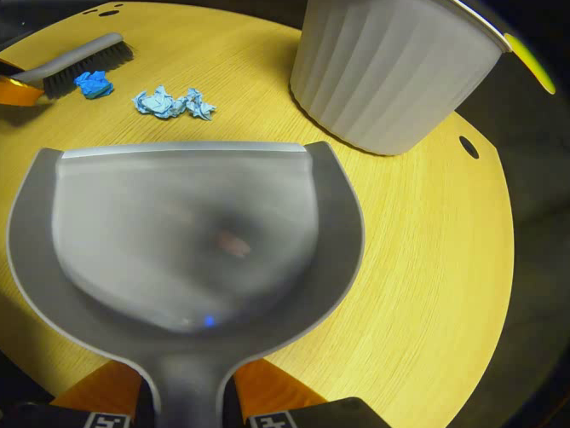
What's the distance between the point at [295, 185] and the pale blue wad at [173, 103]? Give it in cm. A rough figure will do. 18
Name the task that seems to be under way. Sweeping up crumpled scraps
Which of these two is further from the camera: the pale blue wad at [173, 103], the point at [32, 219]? pale blue wad at [173, 103]
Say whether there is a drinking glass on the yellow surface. No, there isn't.
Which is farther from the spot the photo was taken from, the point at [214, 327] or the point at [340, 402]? point at [214, 327]
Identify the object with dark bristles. It is a hand brush with a grey handle.
